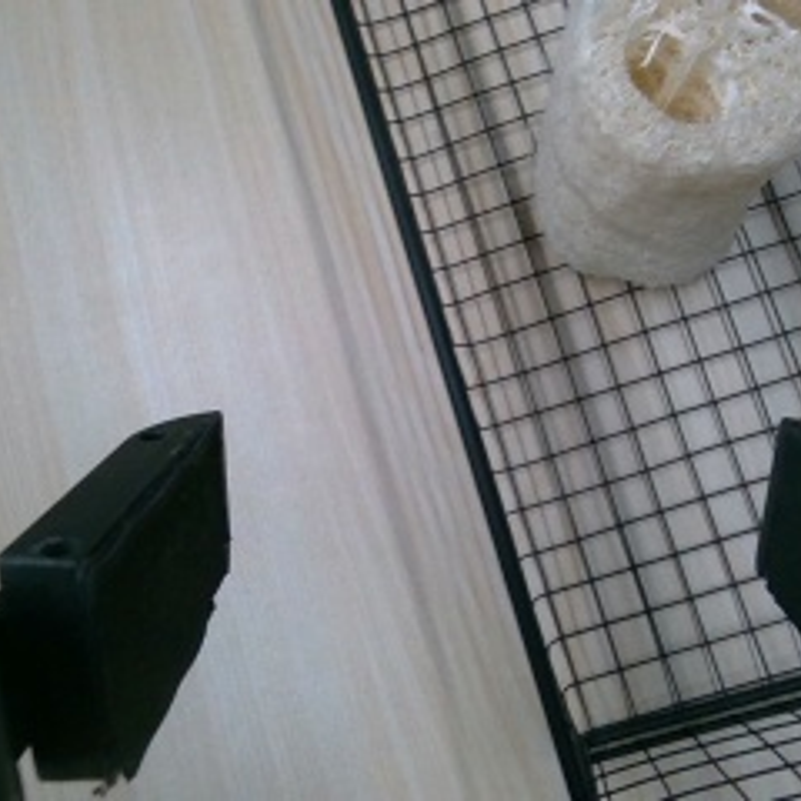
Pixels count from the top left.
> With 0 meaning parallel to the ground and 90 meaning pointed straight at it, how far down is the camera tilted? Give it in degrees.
About 79 degrees.
